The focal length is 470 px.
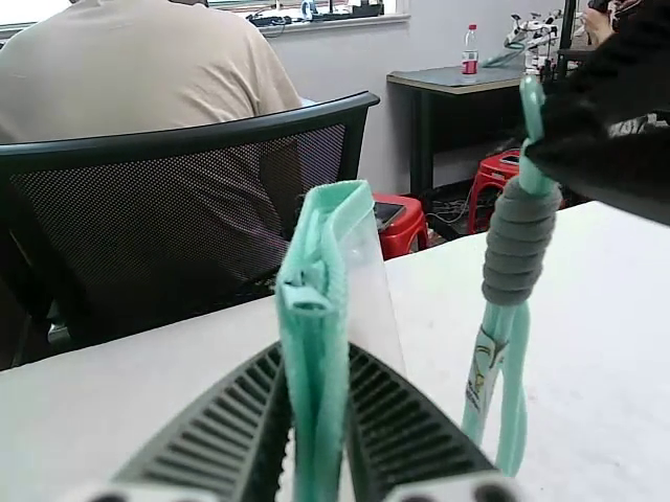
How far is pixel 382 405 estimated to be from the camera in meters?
0.104

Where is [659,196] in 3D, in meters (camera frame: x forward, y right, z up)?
(0.086, 0.060, 0.009)

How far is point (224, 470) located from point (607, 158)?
95 mm

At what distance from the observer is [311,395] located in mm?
107

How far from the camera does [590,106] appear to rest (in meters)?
0.098

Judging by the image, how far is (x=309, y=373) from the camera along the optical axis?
108 mm

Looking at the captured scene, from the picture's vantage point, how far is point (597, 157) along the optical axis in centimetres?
9.6

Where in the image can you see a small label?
[479, 367]

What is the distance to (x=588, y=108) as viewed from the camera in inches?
3.89

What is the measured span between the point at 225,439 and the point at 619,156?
0.095m

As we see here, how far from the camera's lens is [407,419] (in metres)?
0.100

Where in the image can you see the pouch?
(319, 303)

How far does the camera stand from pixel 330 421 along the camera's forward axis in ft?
0.350

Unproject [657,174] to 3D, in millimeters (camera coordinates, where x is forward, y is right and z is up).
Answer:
(86, 60, 13)
